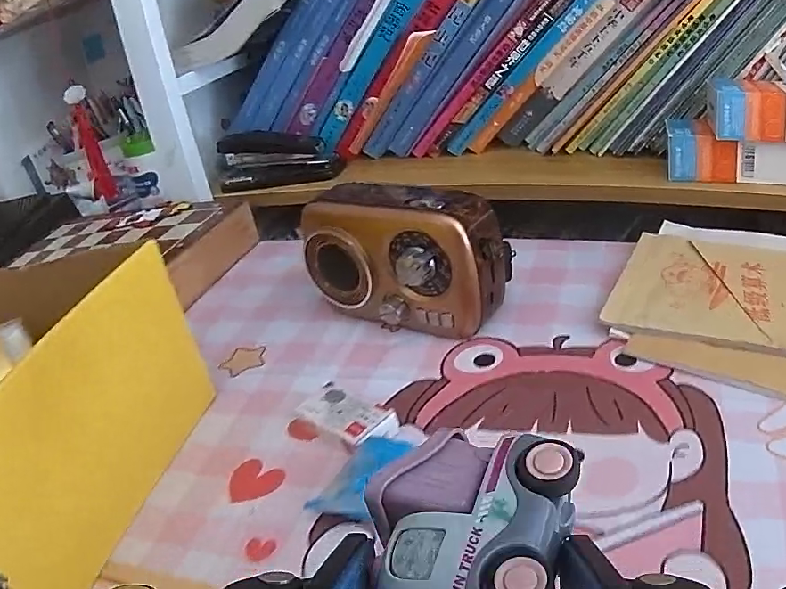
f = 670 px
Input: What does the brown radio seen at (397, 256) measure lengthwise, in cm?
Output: around 14.3 cm
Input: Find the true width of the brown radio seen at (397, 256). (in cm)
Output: around 9.0 cm
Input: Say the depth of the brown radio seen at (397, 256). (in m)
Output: around 0.413 m
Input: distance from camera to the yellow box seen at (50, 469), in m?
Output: around 0.280 m
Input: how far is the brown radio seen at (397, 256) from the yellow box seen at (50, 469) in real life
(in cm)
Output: around 24.2 cm
